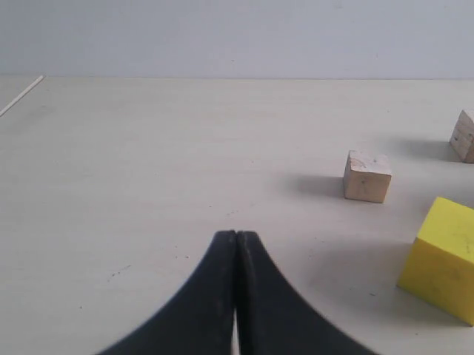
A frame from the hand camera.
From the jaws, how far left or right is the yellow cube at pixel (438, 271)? Right 15.1 cm
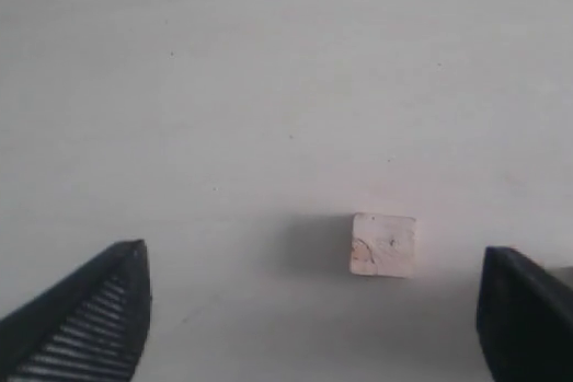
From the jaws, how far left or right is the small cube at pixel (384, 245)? Right 4.3 cm
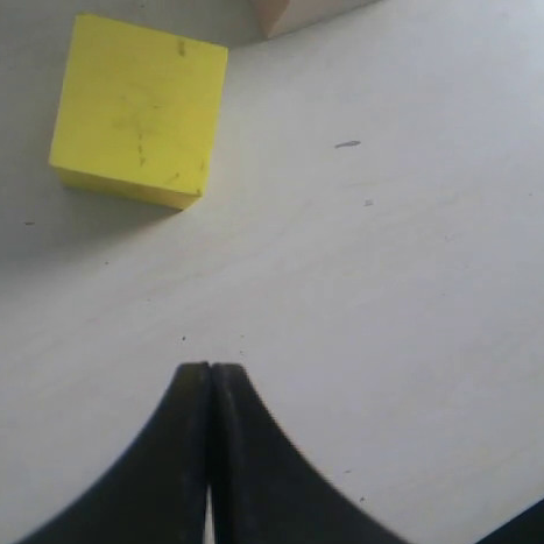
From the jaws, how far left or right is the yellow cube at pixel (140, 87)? Left 2.9 cm
